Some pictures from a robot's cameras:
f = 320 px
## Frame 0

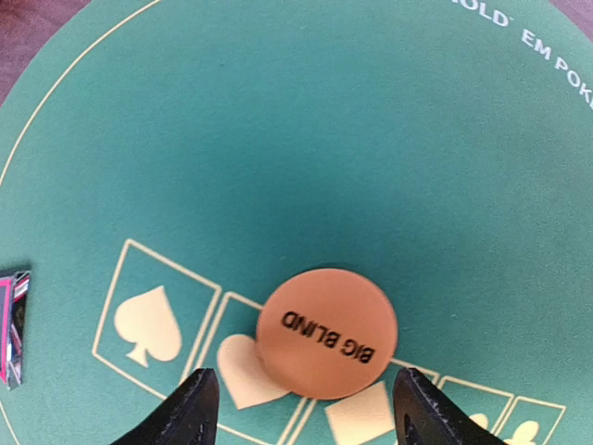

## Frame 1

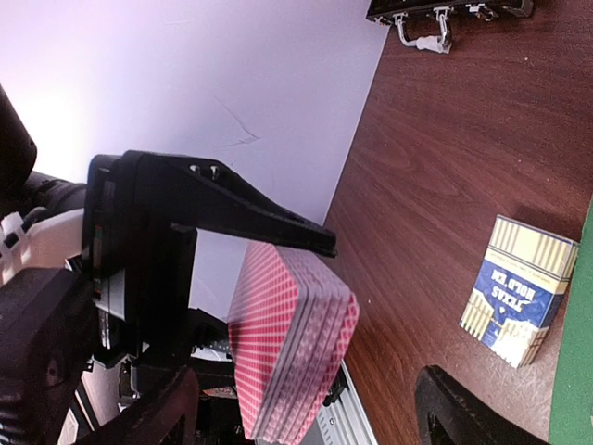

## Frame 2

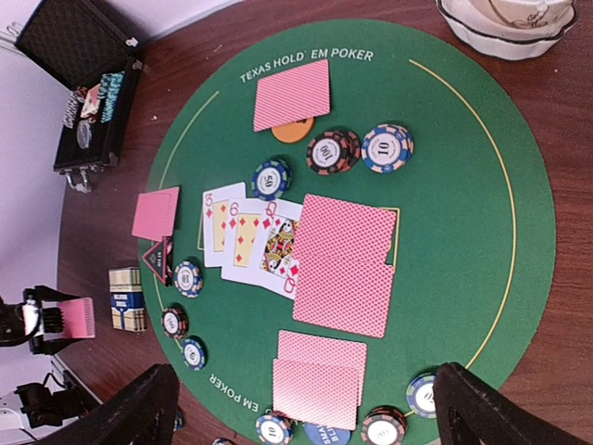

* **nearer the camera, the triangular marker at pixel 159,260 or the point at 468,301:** the point at 468,301
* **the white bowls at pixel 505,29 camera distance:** 0.186 m
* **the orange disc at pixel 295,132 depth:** 0.308 m
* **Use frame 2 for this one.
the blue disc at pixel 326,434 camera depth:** 0.255 m
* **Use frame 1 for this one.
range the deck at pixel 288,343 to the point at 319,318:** 0.011 m
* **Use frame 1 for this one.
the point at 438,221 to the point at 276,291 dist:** 0.238 m
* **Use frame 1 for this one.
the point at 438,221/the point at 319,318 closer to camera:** the point at 319,318
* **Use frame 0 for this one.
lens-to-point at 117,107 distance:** 0.114 m
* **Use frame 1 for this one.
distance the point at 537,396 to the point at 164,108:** 0.583 m
